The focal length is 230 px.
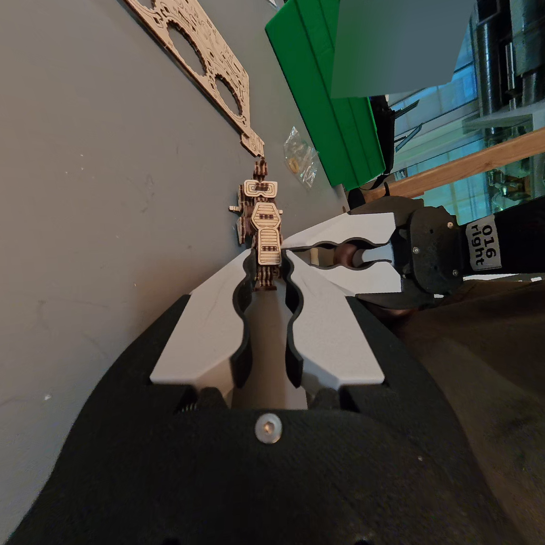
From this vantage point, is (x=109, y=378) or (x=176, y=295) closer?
(x=109, y=378)

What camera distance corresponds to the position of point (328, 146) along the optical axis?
415 mm

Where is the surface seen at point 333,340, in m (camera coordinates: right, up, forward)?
(0.020, -0.022, 0.075)

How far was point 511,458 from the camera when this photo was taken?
0.14 m

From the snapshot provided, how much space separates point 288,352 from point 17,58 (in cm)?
14.7

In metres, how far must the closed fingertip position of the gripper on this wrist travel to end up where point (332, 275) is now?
0.05

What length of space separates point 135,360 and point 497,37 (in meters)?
6.58

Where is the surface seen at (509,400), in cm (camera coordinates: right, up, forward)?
(17.4, -9.4, 16.7)

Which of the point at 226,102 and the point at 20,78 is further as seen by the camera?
the point at 226,102

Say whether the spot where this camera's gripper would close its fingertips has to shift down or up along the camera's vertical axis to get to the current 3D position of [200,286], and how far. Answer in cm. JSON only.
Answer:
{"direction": "down", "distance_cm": 2.1}

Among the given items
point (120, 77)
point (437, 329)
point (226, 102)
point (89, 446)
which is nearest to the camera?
point (89, 446)

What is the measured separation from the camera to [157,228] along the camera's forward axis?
0.12 meters

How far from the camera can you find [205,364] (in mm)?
67

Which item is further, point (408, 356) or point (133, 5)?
point (133, 5)

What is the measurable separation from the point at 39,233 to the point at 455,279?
258 millimetres

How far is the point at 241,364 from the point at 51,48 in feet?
0.49

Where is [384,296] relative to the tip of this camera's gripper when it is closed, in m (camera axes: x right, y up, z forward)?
(0.086, -0.033, 0.024)

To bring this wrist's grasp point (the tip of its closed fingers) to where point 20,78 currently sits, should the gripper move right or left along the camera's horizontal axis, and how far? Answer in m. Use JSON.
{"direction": "left", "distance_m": 0.093}

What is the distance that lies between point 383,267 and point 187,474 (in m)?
0.17

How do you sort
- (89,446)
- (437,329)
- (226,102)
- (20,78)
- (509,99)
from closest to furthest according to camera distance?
(89,446)
(20,78)
(226,102)
(437,329)
(509,99)

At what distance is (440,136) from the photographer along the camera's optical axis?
4.98 metres

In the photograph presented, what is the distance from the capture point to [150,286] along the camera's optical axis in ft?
0.36

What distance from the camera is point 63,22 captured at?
101 millimetres

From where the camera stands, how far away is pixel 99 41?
0.11 meters

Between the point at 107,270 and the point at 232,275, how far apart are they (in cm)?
5.2

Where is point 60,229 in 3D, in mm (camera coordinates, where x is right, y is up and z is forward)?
(-79, 16, 85)

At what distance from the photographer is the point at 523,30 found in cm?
313.6
